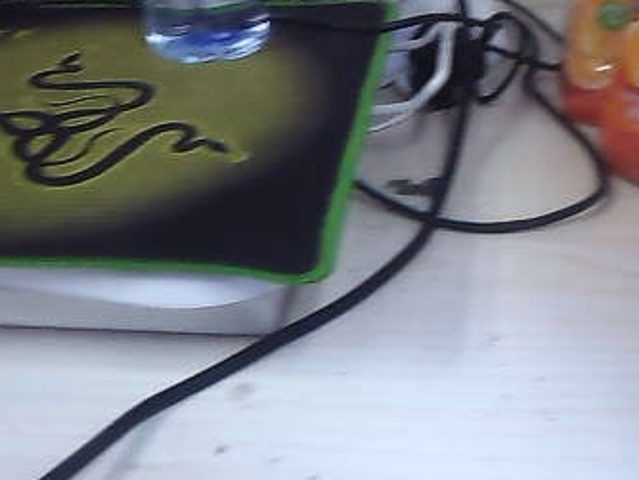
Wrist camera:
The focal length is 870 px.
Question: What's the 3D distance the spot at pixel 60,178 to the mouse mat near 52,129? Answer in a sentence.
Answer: distance from the spot at pixel 60,178 to the mouse mat near 52,129 is roughly 1.7 inches

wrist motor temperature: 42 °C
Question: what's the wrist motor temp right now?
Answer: 42 °C.

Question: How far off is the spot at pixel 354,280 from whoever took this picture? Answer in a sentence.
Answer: From the viewpoint of this photo, the spot at pixel 354,280 is 14.9 inches away.

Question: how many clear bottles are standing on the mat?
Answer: One.

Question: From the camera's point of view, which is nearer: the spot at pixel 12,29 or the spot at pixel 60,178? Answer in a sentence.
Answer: Of the spot at pixel 12,29 and the spot at pixel 60,178, nearest the camera position is the spot at pixel 60,178.

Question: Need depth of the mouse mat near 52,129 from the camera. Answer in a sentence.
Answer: In camera coordinates, the mouse mat near 52,129 has a depth of 14.5 inches.

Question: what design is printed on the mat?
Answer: Intertwined black snakes.

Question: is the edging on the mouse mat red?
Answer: No, it's green.

